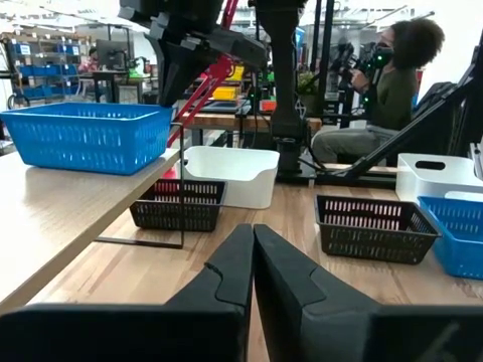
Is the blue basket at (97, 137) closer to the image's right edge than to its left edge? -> no
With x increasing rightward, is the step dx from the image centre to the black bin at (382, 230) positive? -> yes
